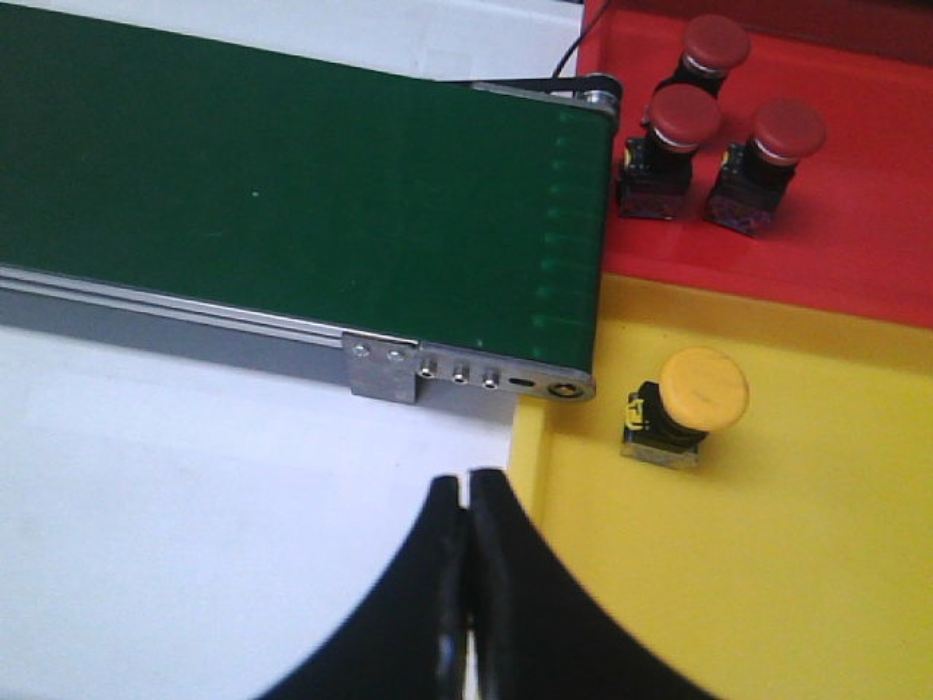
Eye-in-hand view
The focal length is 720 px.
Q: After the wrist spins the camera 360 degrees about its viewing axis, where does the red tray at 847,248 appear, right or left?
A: Right.
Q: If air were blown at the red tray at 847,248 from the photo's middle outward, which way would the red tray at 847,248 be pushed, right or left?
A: Right.
